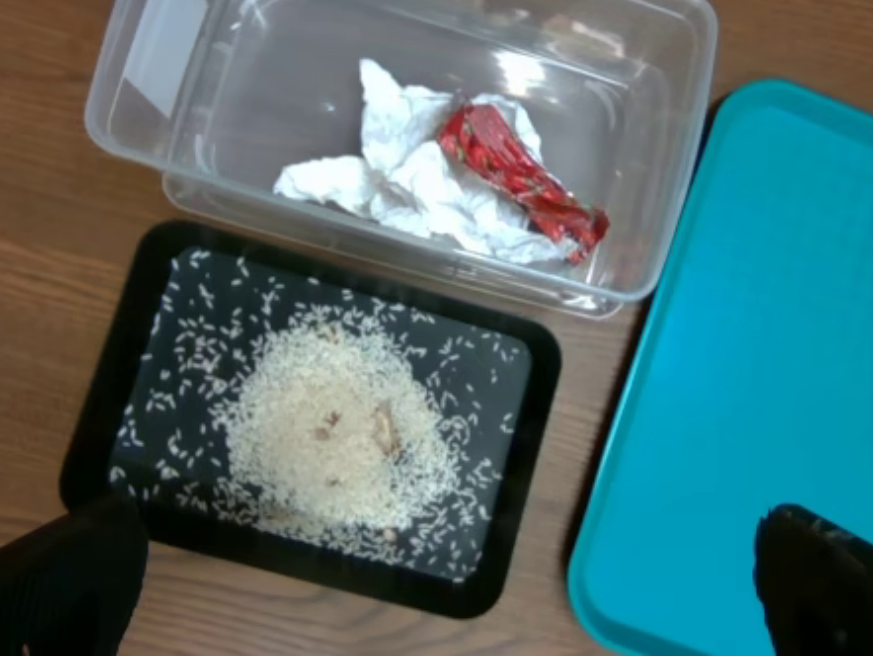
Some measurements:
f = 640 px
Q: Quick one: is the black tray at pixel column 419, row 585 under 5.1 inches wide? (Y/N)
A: N.
